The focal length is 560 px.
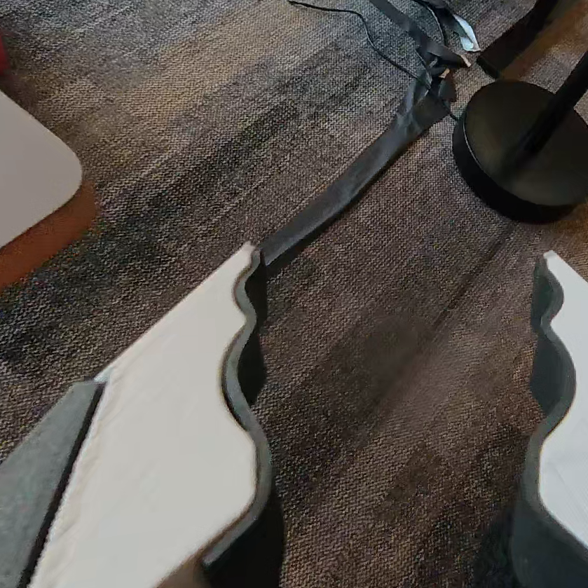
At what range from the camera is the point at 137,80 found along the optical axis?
4.284 feet

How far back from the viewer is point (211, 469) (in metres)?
0.08

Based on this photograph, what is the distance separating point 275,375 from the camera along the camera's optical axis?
107.0 cm

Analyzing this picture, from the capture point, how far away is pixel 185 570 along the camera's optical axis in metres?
0.07

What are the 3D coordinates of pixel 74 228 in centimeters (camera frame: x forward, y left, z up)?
(33.3, 11.2, 3.4)

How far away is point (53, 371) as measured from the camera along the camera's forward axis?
103.4 cm

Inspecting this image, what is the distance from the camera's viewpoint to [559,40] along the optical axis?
5.172 ft

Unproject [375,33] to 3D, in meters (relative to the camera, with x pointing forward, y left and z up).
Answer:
(1.471, -0.222, 0.669)

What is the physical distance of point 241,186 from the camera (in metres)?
1.23

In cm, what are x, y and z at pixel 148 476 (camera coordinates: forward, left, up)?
(8.0, 1.8, -2.5)

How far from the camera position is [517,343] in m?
1.15

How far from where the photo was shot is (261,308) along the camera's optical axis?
0.13m
